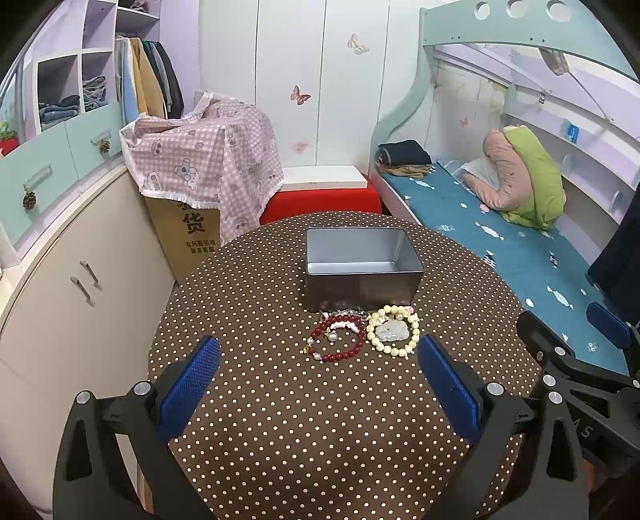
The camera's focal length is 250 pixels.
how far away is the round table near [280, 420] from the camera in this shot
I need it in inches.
8.4

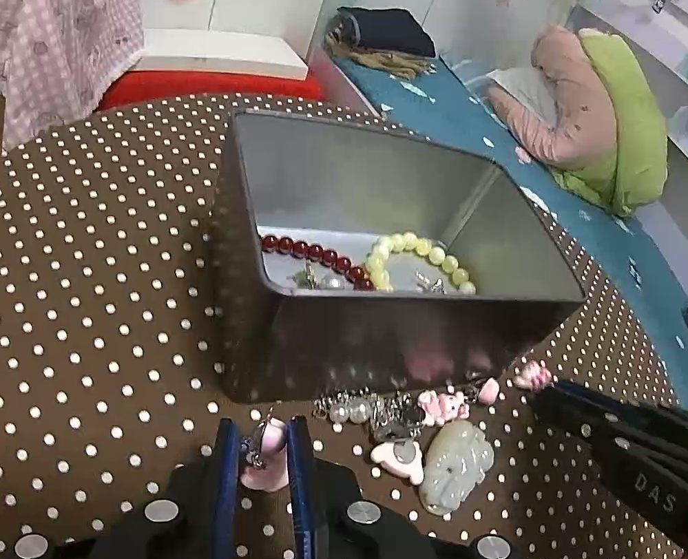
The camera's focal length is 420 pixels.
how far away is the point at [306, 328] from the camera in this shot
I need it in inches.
4.8

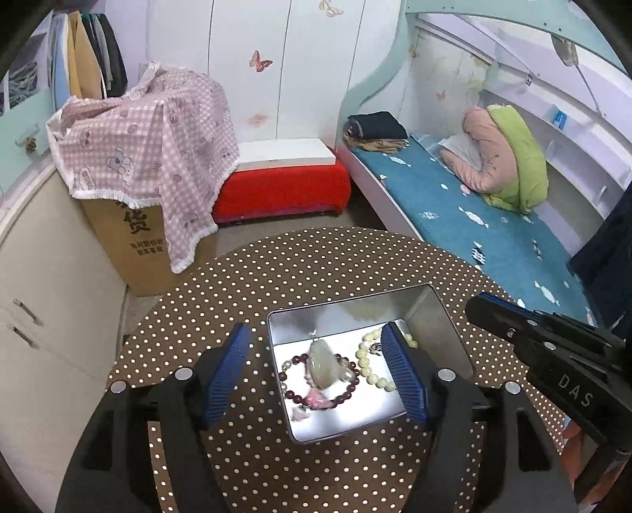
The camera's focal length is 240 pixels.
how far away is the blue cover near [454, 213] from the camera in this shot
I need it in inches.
37.4

